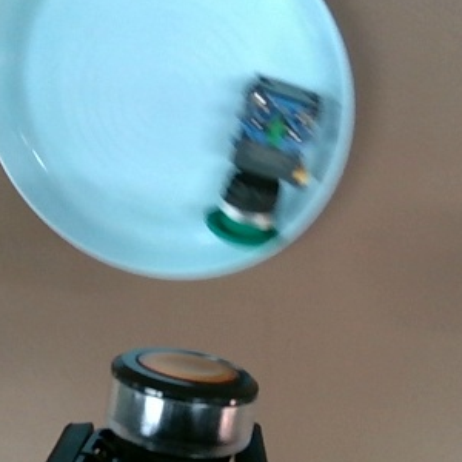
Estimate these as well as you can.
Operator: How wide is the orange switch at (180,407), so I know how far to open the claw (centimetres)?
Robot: 3.2 cm
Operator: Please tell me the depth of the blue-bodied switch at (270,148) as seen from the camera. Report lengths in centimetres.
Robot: 27.4 cm or so.
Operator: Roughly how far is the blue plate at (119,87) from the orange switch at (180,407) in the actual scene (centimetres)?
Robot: Best guess: 21.2 cm.
